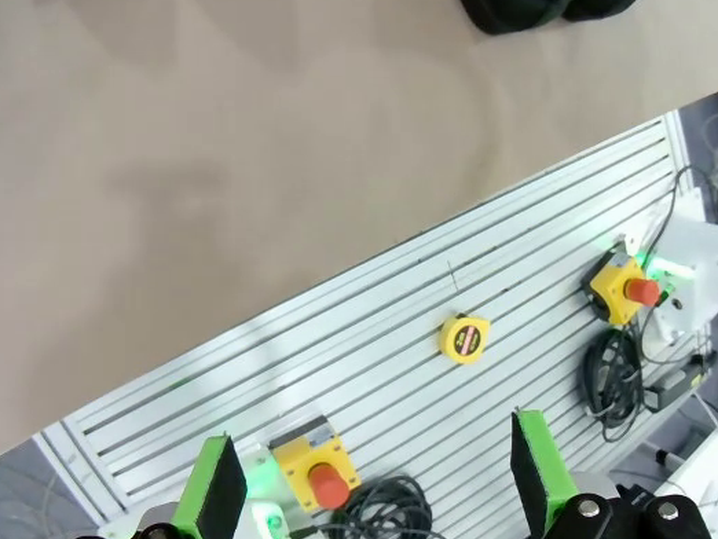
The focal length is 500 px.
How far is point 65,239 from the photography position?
0.325 meters

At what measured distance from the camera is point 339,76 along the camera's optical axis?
37.9 centimetres

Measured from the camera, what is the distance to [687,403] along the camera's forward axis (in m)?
2.032

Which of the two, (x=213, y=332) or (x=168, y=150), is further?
(x=213, y=332)

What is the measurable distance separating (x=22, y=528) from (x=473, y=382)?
4.643 feet

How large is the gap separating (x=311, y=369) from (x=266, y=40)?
14.03 inches

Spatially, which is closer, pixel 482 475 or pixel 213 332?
pixel 213 332

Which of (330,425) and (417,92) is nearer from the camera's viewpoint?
(417,92)

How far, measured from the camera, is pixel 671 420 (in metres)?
1.991

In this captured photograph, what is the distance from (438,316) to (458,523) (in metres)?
0.338

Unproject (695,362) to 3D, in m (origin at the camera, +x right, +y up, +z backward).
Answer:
(0.658, -0.174, -0.813)

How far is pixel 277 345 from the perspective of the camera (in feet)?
1.782

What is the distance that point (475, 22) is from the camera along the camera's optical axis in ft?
1.343

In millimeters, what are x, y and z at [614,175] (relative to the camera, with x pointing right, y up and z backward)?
(382, 146, -679)

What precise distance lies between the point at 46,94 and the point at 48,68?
2.0 cm

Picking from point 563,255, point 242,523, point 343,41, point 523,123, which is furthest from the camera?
point 563,255

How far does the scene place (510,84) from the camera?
43.6 centimetres

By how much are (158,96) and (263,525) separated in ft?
1.483

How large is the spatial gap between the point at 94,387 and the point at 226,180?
191mm

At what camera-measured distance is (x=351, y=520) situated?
1.900 ft

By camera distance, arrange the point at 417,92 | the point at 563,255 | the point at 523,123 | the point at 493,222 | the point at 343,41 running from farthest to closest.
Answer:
the point at 563,255, the point at 493,222, the point at 523,123, the point at 417,92, the point at 343,41

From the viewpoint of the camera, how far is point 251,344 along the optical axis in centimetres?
53.2

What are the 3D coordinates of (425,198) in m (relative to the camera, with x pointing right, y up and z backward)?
(0.057, 0.061, -0.424)
